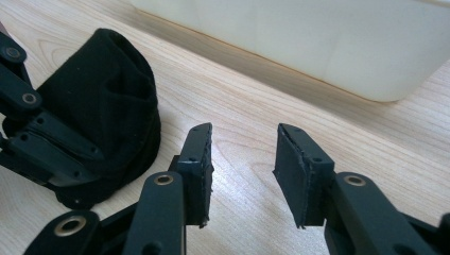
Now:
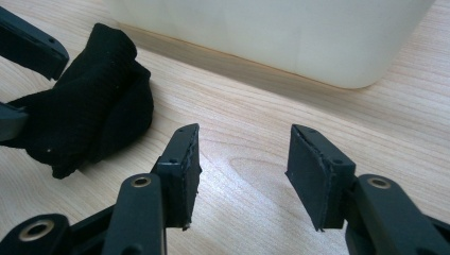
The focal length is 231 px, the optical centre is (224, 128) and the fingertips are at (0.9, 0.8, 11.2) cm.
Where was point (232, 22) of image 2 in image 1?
[265, 22]
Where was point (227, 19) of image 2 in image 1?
[260, 18]
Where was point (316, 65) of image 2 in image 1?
[347, 74]
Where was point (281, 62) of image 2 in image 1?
[310, 67]
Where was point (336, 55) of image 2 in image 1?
[372, 67]
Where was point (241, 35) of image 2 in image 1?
[271, 36]
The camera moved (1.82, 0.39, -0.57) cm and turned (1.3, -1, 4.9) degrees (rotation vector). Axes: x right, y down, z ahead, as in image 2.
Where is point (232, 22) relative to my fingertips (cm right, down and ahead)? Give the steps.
Match in image 1: (265, 22)
Lens distortion: small
With the camera's turn undone = (265, 22) rotated by (-1.3, 1, -4.9) degrees = (260, 25)
Parallax in x = 260 - 232 = 28 px
Pixels from centre = 260 - 224 = 36 px
Depth = (focal length × move right - pixels from centre × move ahead) / parallax = (231 × 1.82 - 36 × (-0.57)) / 28 = (420.42 - (-20.52)) / 28 = 440.94 / 28 = 15.7 cm
Right of the camera = (x - centre x) × depth / focal length = (232 - 224) × 15.7 / 231 = 0.5 cm
Down from the camera = (y - centre y) × depth / focal length = (22 - 128) × 15.7 / 231 = -7.2 cm
From the fingertips = (right, down, depth) - fingertips = (0.5, -7.2, 15.7) - (0.9, 0.8, 11.2) = (-0.4, -8.0, 4.5) cm
Between the fingers? no
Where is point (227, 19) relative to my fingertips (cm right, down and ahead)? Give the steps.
Match in image 1: (260, 18)
Lens distortion: small
With the camera's turn undone = (260, 18) rotated by (-1.3, 1, -4.9) degrees = (254, 21)
Parallax in x = 254 - 227 = 27 px
Pixels from centre = 254 - 224 = 30 px
Depth = (focal length × move right - pixels from centre × move ahead) / parallax = (231 × 1.82 - 30 × (-0.57)) / 27 = (420.42 - (-17.1)) / 27 = 437.52 / 27 = 16.2 cm
Right of the camera = (x - centre x) × depth / focal length = (227 - 224) × 16.2 / 231 = 0.2 cm
Down from the camera = (y - centre y) × depth / focal length = (19 - 128) × 16.2 / 231 = -7.6 cm
From the fingertips = (right, down, depth) - fingertips = (0.2, -7.6, 16.2) - (0.9, 0.8, 11.2) = (-0.7, -8.4, 5.0) cm
Between the fingers? no
